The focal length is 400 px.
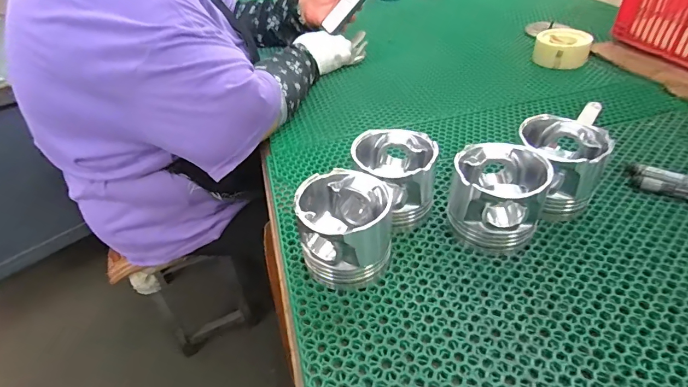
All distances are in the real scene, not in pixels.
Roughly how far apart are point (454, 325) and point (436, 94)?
453 mm

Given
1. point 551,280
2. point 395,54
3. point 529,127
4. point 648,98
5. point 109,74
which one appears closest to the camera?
point 551,280

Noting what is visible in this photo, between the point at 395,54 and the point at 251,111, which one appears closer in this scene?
the point at 251,111

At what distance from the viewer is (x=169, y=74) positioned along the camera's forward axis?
55.3 cm

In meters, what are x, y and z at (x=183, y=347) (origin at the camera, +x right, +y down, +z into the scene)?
(-0.433, 0.417, 1.070)

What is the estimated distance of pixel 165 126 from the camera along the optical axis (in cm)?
61.4

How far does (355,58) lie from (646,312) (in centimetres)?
64.5

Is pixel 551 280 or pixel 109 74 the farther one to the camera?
pixel 109 74

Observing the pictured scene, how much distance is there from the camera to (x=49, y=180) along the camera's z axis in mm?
1099

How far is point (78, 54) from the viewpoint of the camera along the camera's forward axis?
558 mm

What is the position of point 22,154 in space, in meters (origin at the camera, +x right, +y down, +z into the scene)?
(-0.835, -0.102, 1.031)

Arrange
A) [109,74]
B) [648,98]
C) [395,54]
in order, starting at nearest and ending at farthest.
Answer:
1. [109,74]
2. [648,98]
3. [395,54]

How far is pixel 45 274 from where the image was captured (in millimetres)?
1158

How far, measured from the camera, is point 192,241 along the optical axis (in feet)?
2.692

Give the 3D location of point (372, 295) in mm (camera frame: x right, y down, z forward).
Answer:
(29, 104, 403)

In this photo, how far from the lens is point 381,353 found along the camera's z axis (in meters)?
0.356

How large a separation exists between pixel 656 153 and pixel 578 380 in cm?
37.5

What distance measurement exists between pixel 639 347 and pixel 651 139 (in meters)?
0.351

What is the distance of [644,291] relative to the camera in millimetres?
381

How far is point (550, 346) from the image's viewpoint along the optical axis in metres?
0.347

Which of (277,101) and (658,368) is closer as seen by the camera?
(658,368)

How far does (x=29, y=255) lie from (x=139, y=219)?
0.638 metres

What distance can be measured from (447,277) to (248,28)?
746 millimetres
